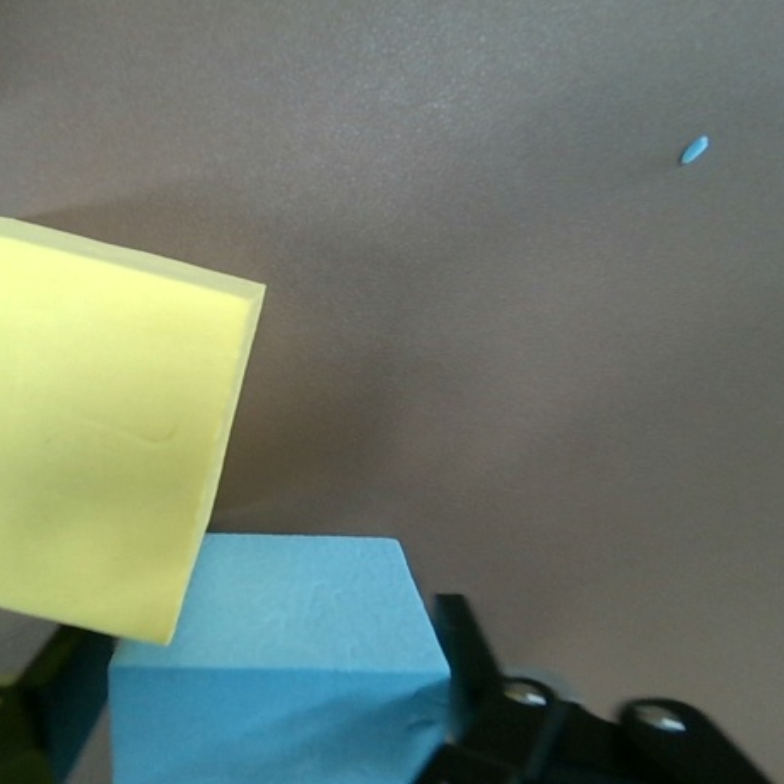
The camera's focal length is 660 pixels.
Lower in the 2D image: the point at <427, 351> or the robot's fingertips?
the robot's fingertips

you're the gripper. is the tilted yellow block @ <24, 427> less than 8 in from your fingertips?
yes

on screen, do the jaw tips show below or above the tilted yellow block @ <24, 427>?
below

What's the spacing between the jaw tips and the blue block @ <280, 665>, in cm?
4.7 cm

